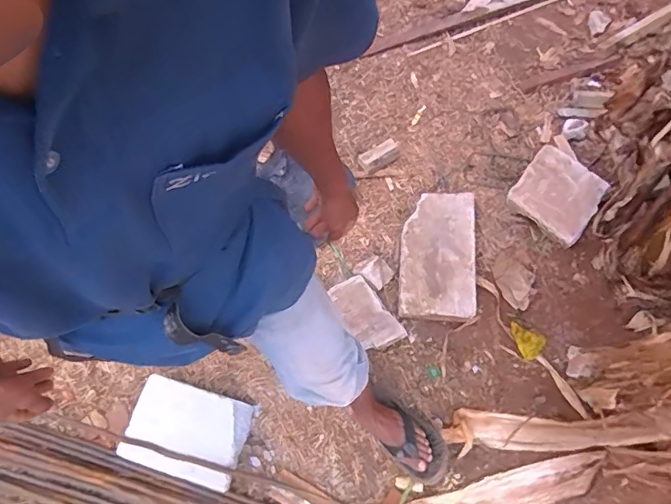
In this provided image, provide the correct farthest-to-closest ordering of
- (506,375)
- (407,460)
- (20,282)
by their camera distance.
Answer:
1. (506,375)
2. (407,460)
3. (20,282)

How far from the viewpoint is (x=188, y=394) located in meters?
1.17

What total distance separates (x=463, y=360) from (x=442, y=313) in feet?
0.42

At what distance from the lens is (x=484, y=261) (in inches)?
52.52

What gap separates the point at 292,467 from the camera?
118.4 cm

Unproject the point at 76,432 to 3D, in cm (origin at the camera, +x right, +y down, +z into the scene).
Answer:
(-61.2, 42.6, 117.3)

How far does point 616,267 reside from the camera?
1.19 metres

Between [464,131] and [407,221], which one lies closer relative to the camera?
[407,221]

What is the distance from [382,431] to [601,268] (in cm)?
67.0

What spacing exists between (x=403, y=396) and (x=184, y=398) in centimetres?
52.6

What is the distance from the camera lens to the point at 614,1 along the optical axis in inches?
61.07

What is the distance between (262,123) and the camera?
1.080ft

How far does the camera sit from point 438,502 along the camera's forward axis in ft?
3.72

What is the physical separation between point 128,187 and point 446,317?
1086 millimetres

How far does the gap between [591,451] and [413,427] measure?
388 millimetres

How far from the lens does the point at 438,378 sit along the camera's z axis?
123.3 centimetres

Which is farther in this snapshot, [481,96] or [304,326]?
[481,96]

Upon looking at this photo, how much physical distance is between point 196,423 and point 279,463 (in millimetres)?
222

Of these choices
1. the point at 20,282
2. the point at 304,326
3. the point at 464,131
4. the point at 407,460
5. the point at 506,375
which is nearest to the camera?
the point at 20,282

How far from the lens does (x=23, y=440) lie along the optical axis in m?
1.16

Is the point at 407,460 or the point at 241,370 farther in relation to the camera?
the point at 241,370

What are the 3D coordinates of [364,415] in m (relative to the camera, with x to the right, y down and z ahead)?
(0.067, 0.377, 1.143)

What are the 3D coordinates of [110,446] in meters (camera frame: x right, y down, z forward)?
(-0.529, 0.456, 1.165)
